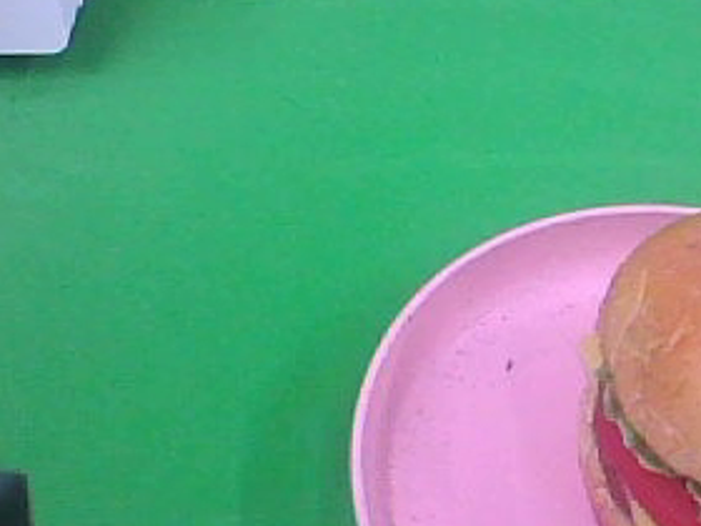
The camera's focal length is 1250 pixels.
What's the distance from my viewpoint to the round pink plate seen at <471, 514> in centimeters? Roughly is fine. Answer in JSON.

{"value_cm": 39}

the depth at the surface at <86, 281> in centimeters? Roughly is fine. Answer in JSON.

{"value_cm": 46}

The surface at <58, 517> and the surface at <547, 58>: which one is nearer to the camera? Answer in JSON.

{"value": "surface at <58, 517>"}

